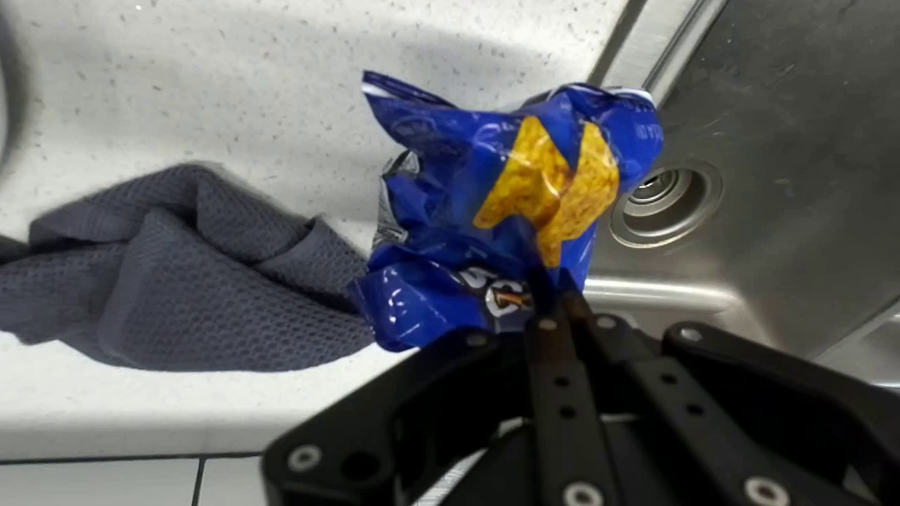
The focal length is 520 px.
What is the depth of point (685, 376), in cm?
10.0
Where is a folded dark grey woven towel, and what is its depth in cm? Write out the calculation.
Pixel: (190, 280)
Endpoints: (186, 163), (186, 372)
Size in the image = 372 - 163 = 209 px
True size ≈ 10.7 cm
Distance = focal length · true size / size in the image = 520 · 10.7 / 209 = 26.6 cm
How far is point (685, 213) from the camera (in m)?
0.513
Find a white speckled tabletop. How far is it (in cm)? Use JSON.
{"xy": [246, 91], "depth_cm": 23.0}
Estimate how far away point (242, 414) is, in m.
0.443
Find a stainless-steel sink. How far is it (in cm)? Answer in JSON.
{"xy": [809, 175], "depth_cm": 47.5}
